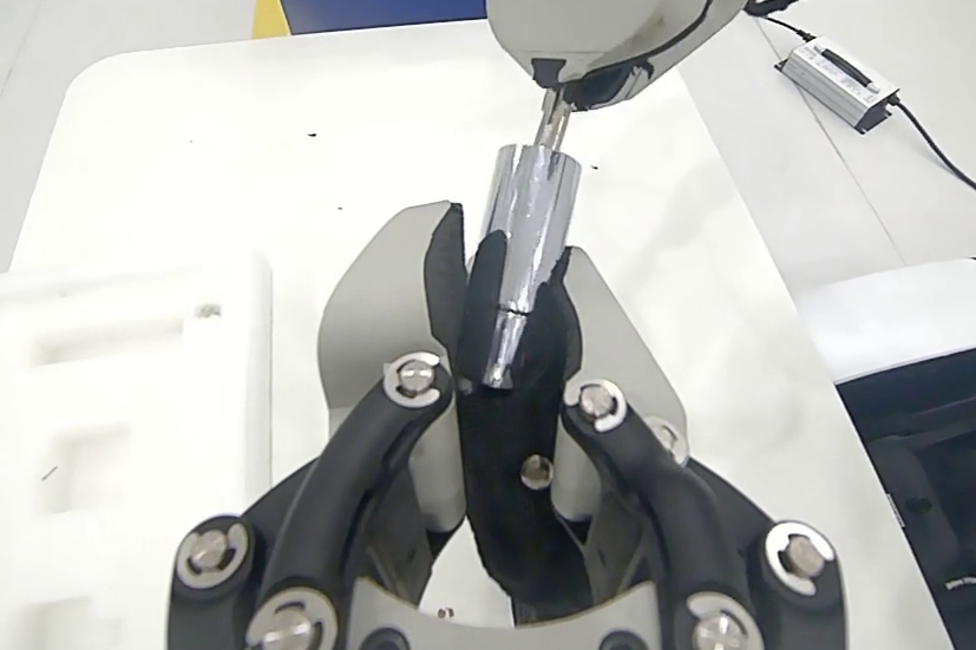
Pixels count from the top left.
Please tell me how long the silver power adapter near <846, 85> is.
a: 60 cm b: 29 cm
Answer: b: 29 cm
